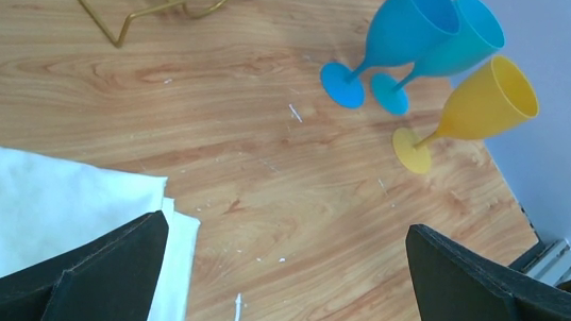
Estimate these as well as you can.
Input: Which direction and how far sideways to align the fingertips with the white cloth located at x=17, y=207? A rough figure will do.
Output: Maybe 20 cm left.
